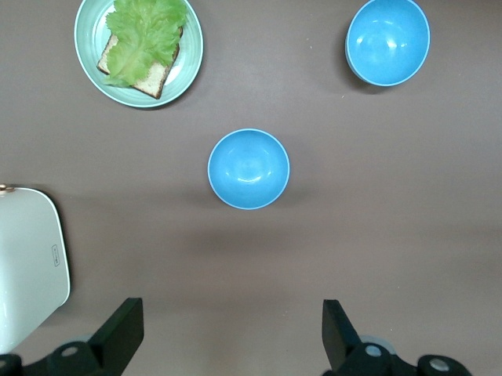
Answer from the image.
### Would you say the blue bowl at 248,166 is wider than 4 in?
yes

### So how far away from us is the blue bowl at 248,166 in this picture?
54.1 cm from the camera.

